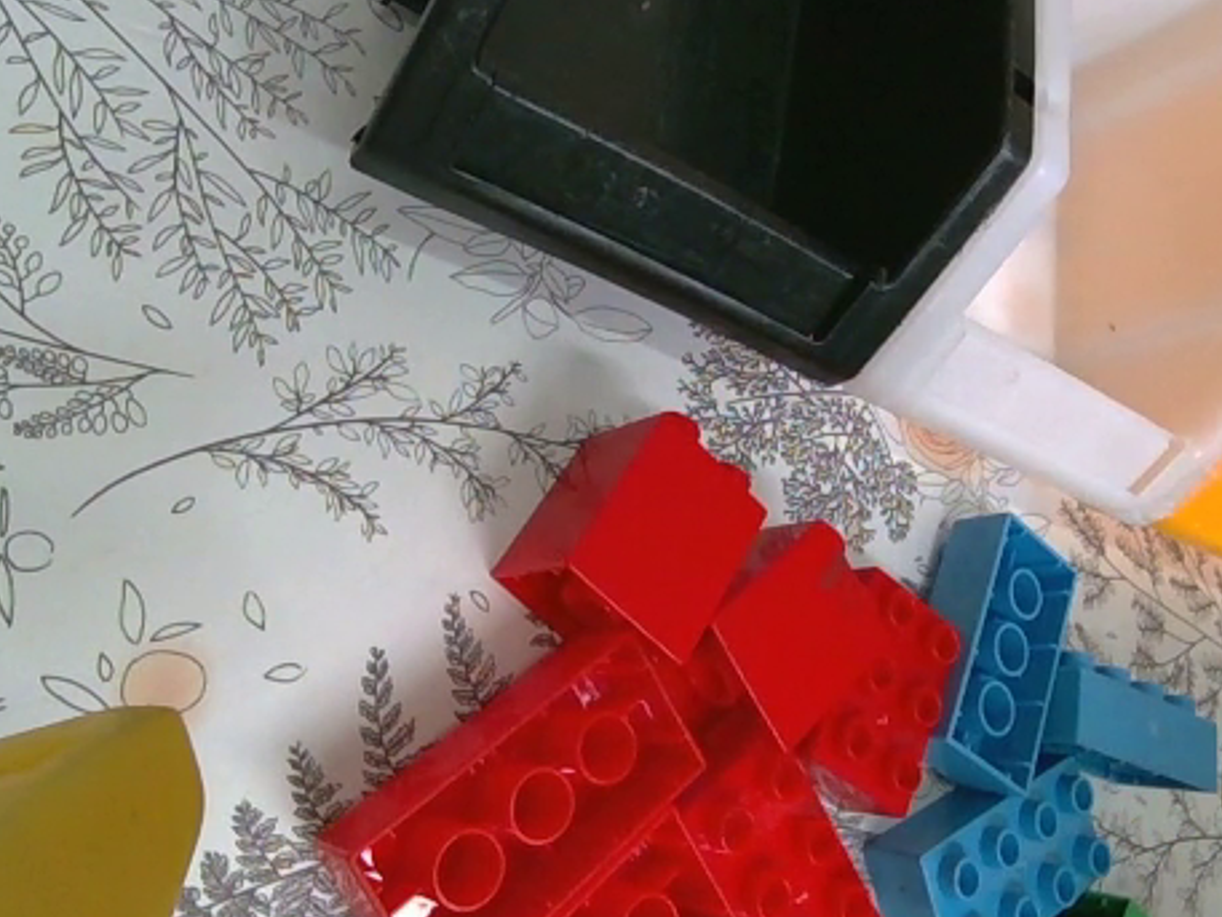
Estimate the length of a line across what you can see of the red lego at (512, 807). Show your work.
Real size ≈ 3.6 cm
Edge pixels: (455, 734), (585, 901)
Apparent size = √((585 - 455)² + (901 - 734)²) = 212 px
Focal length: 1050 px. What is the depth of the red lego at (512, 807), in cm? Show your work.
Distance from the camera = focal length · real size / apparent size = 1050 · 3.6 / 212 = 17.8 cm
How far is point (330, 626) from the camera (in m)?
0.190
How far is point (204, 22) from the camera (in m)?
0.202
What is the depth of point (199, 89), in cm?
19.9
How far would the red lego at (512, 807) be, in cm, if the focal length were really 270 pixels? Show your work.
Distance from the camera = focal length · real size / apparent size = 270 · 3.6 / 212 = 4.6 cm
